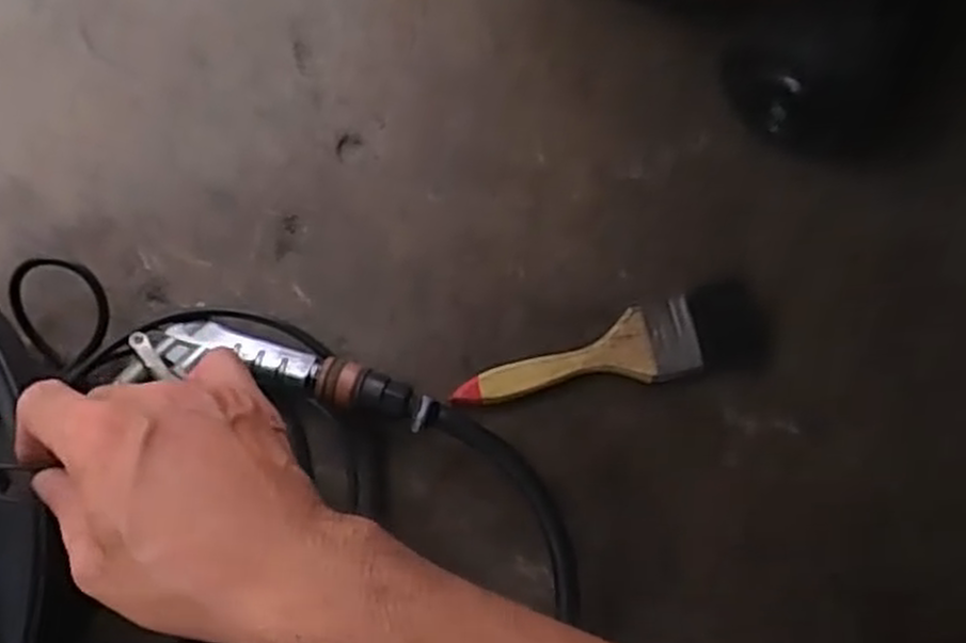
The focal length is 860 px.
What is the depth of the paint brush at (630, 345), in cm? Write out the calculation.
Opposite edges: (448, 398), (769, 345)
Real span parallel to the image plane ≈ 19.7 cm
Span in pixels = √((769 − 448)² + (398 − 345)²) = 325 px
Depth = focal length × real span / span in pixels = 860 × 19.7 / 325 = 52.1 cm
